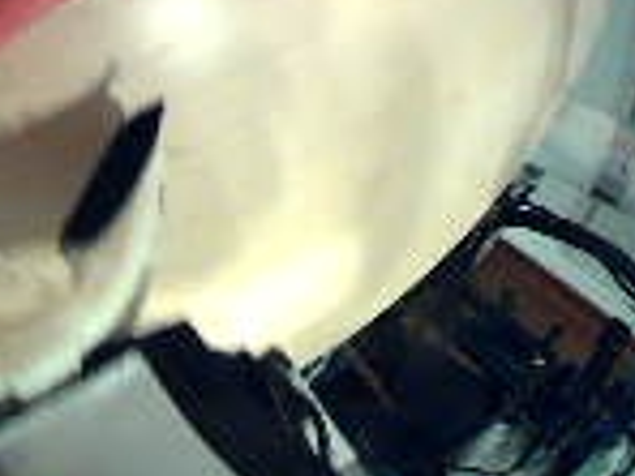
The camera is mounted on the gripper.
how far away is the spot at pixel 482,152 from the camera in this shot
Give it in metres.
About 0.195 metres from the camera.

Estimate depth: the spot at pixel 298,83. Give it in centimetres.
I'd estimate 7.5 centimetres.

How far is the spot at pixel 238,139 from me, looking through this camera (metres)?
0.075 metres or so.

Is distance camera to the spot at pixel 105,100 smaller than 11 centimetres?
Yes

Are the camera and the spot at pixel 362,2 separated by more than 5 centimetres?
Yes

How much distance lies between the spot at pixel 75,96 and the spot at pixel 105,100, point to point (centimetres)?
Somewhere around 0.6 centimetres.

